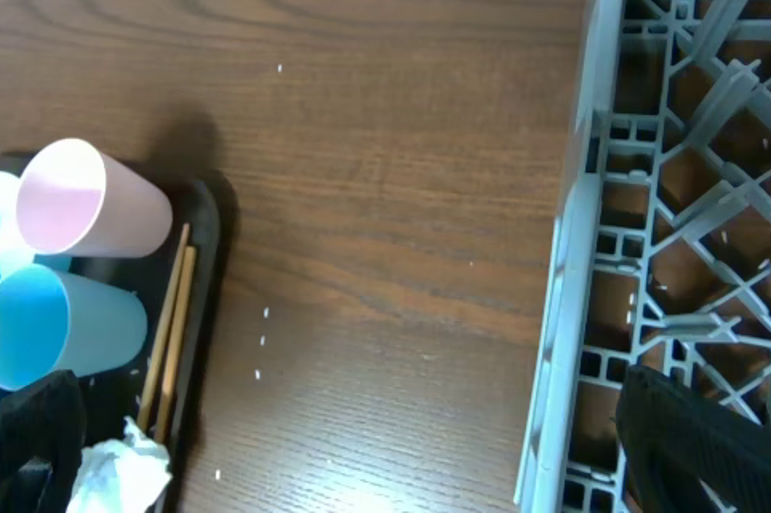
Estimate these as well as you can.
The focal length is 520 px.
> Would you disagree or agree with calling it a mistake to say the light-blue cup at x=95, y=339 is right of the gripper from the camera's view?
agree
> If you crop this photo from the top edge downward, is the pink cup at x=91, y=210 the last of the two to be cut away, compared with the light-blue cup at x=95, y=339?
no
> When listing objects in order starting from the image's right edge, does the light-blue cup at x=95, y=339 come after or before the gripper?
after
